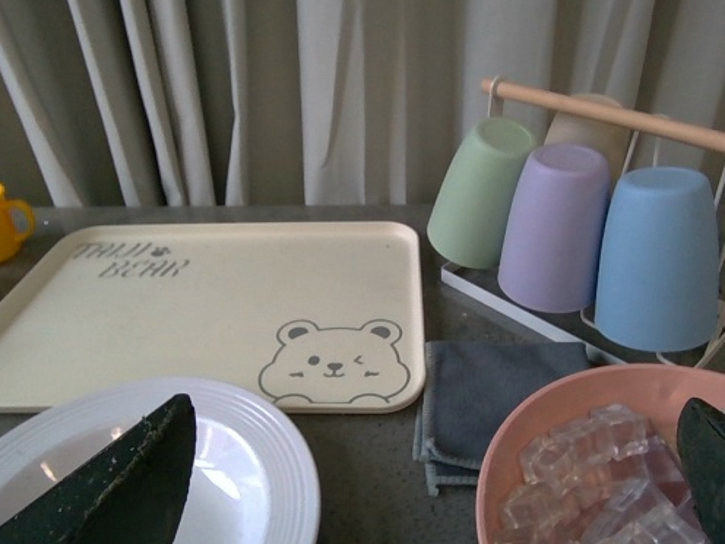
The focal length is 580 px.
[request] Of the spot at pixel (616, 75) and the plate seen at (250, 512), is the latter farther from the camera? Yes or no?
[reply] no
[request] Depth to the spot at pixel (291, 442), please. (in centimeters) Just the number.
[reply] 36
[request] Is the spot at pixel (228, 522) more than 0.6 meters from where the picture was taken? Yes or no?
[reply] no
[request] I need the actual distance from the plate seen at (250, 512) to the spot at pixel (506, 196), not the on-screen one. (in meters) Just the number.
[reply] 0.28
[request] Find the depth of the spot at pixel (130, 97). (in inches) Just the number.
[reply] 26
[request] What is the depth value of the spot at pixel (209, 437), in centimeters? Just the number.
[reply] 38
